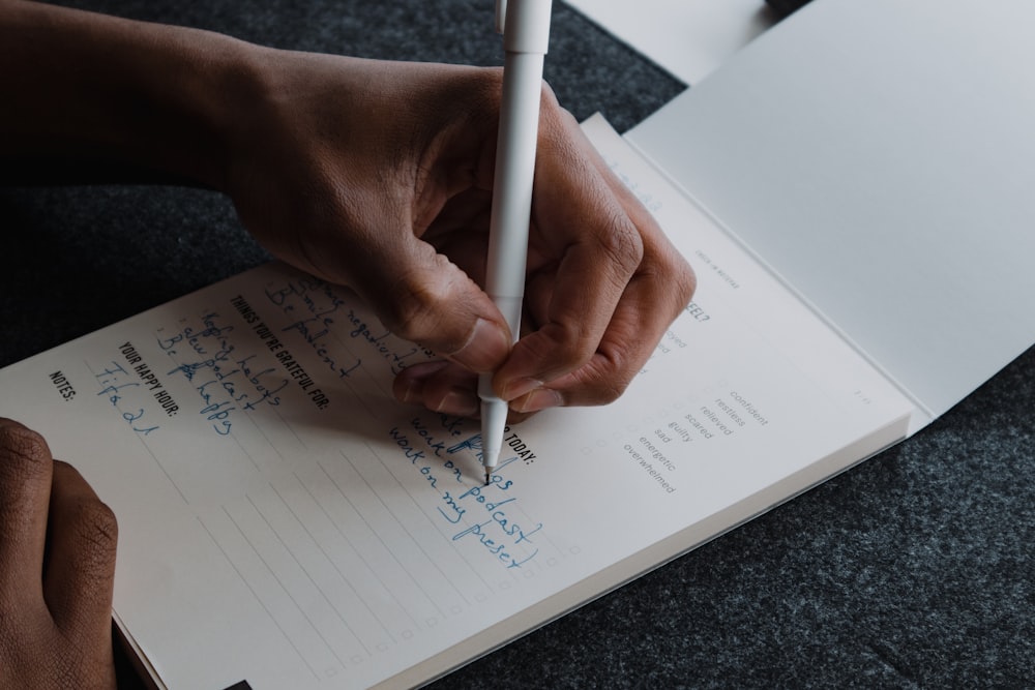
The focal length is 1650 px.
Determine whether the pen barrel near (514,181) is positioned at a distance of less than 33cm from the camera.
no
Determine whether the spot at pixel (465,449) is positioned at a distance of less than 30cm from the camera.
no
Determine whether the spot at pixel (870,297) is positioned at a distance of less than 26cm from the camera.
no
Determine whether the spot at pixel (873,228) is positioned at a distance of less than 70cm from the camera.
yes
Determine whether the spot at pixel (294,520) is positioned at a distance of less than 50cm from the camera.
yes
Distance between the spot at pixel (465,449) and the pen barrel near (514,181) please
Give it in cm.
7.6cm
